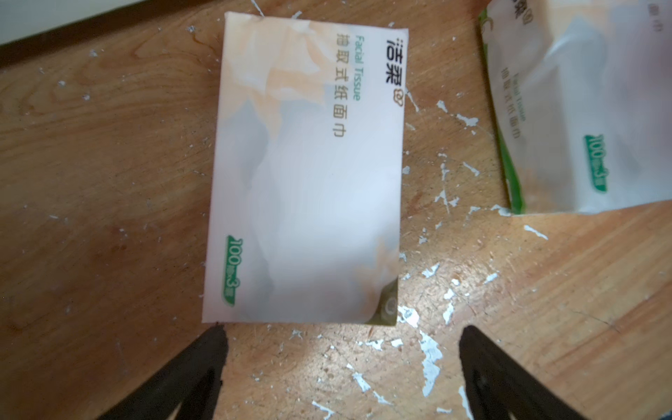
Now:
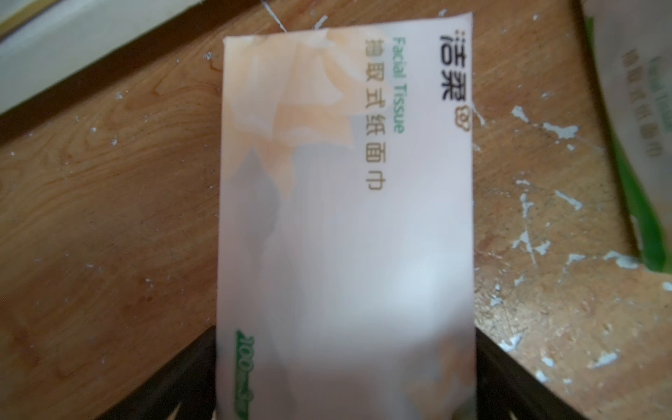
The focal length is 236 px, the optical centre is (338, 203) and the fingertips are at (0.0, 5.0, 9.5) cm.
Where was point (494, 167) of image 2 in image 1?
[424, 143]
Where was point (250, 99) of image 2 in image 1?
[248, 62]
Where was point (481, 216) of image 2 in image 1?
[414, 178]
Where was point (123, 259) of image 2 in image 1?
[94, 211]
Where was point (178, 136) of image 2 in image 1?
[158, 98]
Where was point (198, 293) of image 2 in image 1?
[176, 240]
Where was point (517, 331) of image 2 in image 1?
[436, 262]
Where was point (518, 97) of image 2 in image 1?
[441, 94]
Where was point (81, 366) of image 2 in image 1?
[41, 316]
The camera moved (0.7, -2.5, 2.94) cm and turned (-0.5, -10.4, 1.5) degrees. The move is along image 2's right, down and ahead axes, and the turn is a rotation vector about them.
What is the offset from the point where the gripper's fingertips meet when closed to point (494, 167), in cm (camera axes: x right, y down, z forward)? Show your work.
Same point in image 1: (424, 143)
Lens distortion: small, but non-square pixels can throw off triangulation
Depth by eye ≈ 11.9 cm
Right of the camera = (x - centre x) × depth / focal length = (494 - 338) × 11.9 / 236 = 7.9 cm
Down from the camera = (y - centre y) × depth / focal length = (167 - 203) × 11.9 / 236 = -1.8 cm
Offset = (right, down, depth) - fingertips = (7.9, -1.8, 11.9) - (0.0, 5.0, 9.5) = (7.9, -6.8, 2.4) cm
Between the fingers? no
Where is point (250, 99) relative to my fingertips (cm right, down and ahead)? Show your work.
Same point in image 1: (248, 62)
Lens distortion: small
Without the rotation = (248, 62) rotated by (0.5, 10.4, -1.5) degrees = (291, 68)
Disparity in x = 291 - 250 = 41 px
Pixels from centre = 291 - 338 = -47 px
Depth = (focal length × move right - pixels from centre × move ahead) / disparity = (236 × 0.7 - (-47) × 2.94) / 41 = (165.2 - (-138.18)) / 41 = 303.38 / 41 = 7.4 cm
Right of the camera ≈ -2.8 cm
Down from the camera ≈ -3.0 cm
Offset = (right, down, depth) - fingertips = (-2.8, -3.0, 7.4) - (0.0, 5.0, 9.5) = (-2.8, -8.0, -2.1) cm
Between the fingers? no
